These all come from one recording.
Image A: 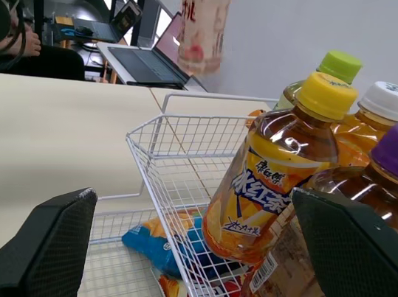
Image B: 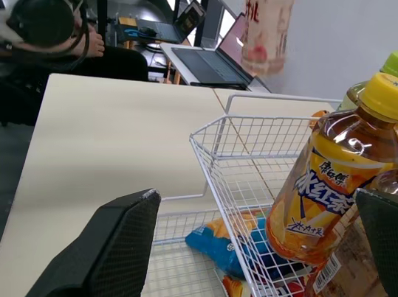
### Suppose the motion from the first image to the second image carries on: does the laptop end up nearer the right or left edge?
right

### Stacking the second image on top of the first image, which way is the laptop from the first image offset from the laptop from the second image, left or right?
left

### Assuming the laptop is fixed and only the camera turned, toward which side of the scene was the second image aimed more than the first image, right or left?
left

